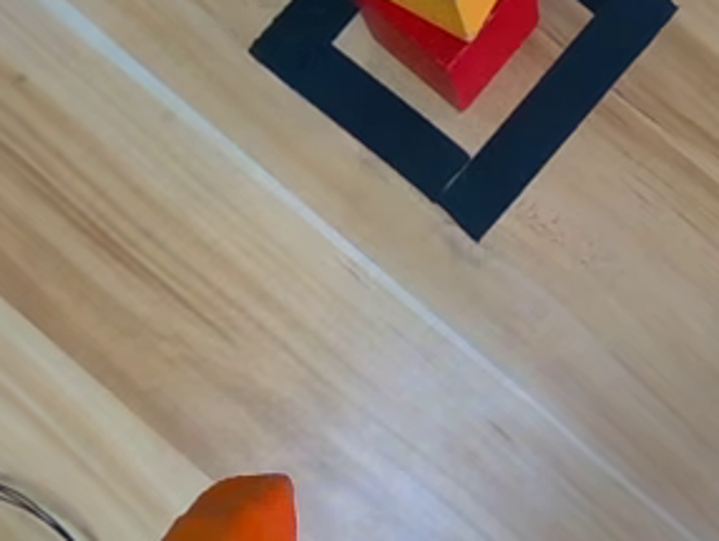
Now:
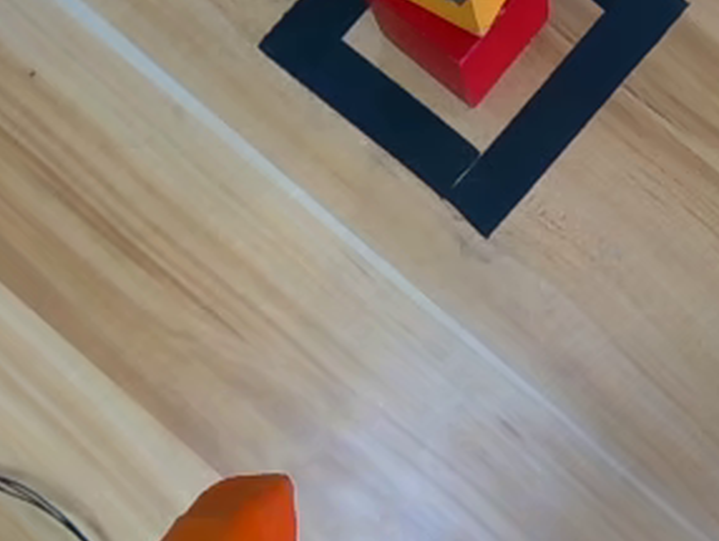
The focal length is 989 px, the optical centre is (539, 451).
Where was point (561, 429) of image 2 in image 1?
[553, 432]
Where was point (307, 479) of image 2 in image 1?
[302, 482]
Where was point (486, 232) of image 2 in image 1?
[477, 236]
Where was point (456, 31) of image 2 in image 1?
[445, 36]
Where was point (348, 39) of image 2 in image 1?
[338, 43]
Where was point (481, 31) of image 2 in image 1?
[470, 36]
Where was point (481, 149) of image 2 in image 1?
[471, 153]
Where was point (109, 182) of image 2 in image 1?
[100, 187]
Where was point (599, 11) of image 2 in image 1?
[589, 15]
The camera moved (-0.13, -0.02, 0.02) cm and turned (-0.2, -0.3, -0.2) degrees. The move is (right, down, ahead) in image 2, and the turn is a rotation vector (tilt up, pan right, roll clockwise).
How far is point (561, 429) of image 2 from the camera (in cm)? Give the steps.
Match in image 1: (553, 432)
Lens distortion: small
Corrected for the turn = (553, 432) rotated by (0.2, 0.3, 0.2) degrees = (558, 429)
Disparity in x = 558 - 561 = -3 px, too small to triangulate
Depth ≈ 33.0 cm
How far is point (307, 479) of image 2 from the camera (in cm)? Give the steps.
Match in image 1: (302, 482)
Lens distortion: small
Corrected for the turn = (302, 482) rotated by (0.2, 0.3, 0.2) degrees = (307, 478)
Disparity in y = 478 - 479 = -1 px, too small to triangulate
Depth ≈ 33.4 cm
